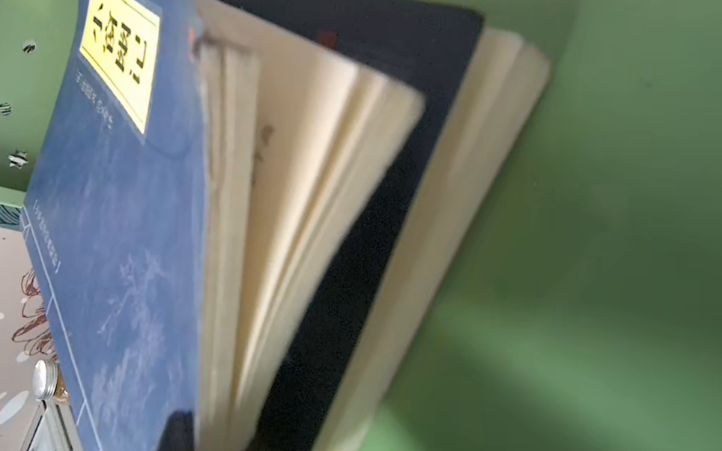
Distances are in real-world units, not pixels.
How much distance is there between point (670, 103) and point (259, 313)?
0.071m

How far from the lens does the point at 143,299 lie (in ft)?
0.406

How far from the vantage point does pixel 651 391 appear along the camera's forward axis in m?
0.091

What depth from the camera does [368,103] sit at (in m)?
0.078

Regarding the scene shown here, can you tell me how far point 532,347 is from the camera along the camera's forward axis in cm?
10.1

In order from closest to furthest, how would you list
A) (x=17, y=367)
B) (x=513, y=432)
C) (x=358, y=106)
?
(x=358, y=106) < (x=513, y=432) < (x=17, y=367)

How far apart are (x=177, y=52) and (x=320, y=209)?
2.56 inches

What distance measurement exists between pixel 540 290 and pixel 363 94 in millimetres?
46

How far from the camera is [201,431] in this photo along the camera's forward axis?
83 mm

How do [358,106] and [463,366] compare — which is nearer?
[358,106]

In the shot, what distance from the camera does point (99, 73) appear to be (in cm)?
16.0

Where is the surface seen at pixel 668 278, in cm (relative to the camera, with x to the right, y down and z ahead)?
(4.3, 0.6, 9.2)

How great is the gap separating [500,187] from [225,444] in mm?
66

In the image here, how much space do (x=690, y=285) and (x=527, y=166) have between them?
0.028 m

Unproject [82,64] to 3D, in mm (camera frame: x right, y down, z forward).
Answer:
(-109, -59, 175)

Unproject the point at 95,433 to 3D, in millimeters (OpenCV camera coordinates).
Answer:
(-73, 55, 135)

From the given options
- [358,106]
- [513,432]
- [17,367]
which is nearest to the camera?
[358,106]

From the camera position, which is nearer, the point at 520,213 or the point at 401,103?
the point at 401,103

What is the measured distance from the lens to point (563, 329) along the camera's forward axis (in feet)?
0.323

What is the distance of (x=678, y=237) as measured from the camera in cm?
9.1

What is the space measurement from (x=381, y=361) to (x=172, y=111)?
0.071 meters

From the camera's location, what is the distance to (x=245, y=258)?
8.6 centimetres

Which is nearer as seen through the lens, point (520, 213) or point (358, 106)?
point (358, 106)
